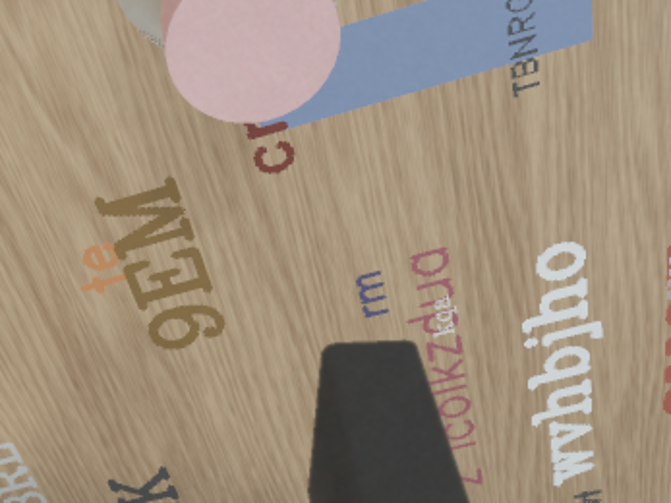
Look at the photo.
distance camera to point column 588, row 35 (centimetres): 35.3
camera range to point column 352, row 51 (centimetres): 33.9
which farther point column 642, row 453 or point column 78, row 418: point column 642, row 453
